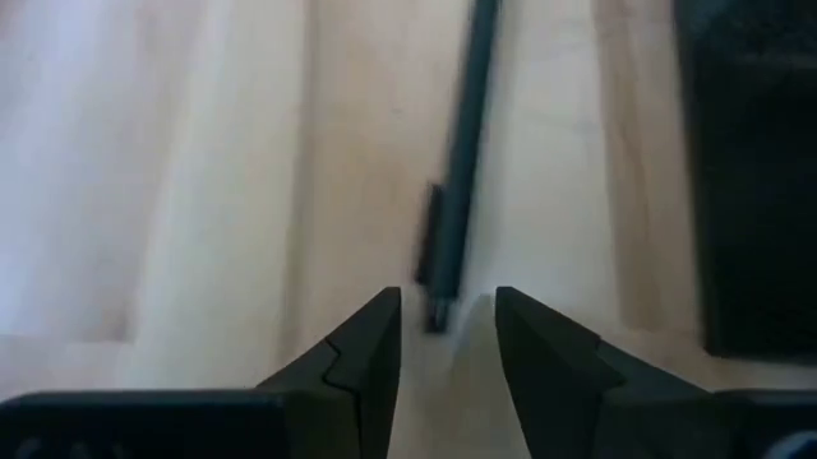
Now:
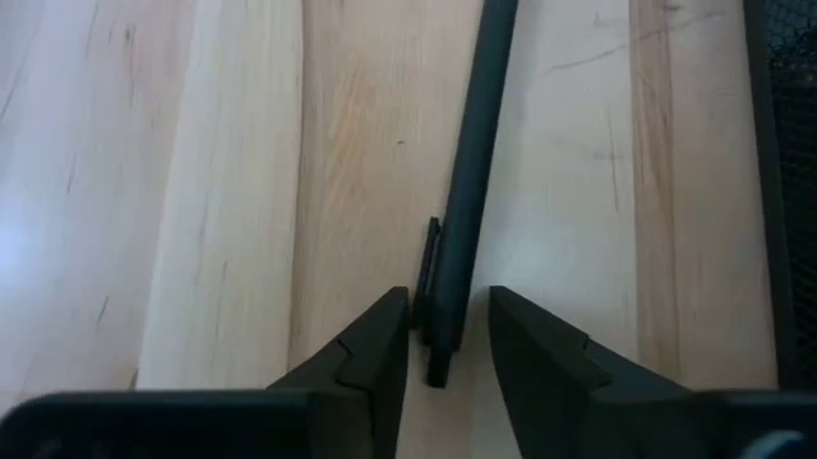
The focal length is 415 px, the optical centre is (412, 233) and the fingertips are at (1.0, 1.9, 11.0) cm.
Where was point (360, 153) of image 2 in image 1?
[359, 122]
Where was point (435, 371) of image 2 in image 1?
[433, 317]
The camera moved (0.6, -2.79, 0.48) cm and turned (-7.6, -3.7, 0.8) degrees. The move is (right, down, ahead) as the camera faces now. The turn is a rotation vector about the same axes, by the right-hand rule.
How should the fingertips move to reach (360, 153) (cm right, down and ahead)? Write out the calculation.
In image 1: (359, 122)
Lens distortion: small
With the camera's turn undone = (359, 122) rotated by (7.6, 3.7, -0.8) degrees = (382, 62)
Parallax in y = 62 - 153 = -91 px
Pixels from centre = 62 - 233 = -171 px
Depth = (focal length * move down - pixels from centre * move ahead) / parallax = (415 * (-2.79) - (-171) * 0.48) / (-91) = (-1157.85 - (-82.08)) / (-91) = -1075.77 / (-91) = 11.8 cm
Right of the camera = (x - centre x) * depth / focal length = (360 - 412) * 11.8 / 415 = -1.5 cm
Down from the camera = (y - centre y) * depth / focal length = (153 - 233) * 11.8 / 415 = -2.3 cm
Offset = (right, down, depth) - fingertips = (-1.5, -2.3, 11.8) - (1.0, 1.9, 11.0) = (-2.5, -4.2, 0.8) cm
Is that point where the fingertips would close? no
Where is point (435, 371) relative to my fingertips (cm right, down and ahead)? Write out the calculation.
In image 1: (433, 317)
Lens distortion: small
With the camera's turn undone = (433, 317) rotated by (7.6, 3.7, -0.8) degrees = (460, 261)
Parallax in y = 261 - 371 = -110 px
Pixels from centre = 261 - 233 = 28 px
Depth = (focal length * move down - pixels from centre * move ahead) / parallax = (415 * (-2.79) - 28 * 0.48) / (-110) = (-1157.85 - 13.44) / (-110) = -1171.29 / (-110) = 10.6 cm
Right of the camera = (x - centre x) * depth / focal length = (435 - 412) * 10.6 / 415 = 0.6 cm
Down from the camera = (y - centre y) * depth / focal length = (371 - 233) * 10.6 / 415 = 3.5 cm
Offset = (right, down, depth) - fingertips = (0.6, 3.5, 10.6) - (1.0, 1.9, 11.0) = (-0.4, 1.6, -0.4) cm
Is that point where the fingertips would close? maybe
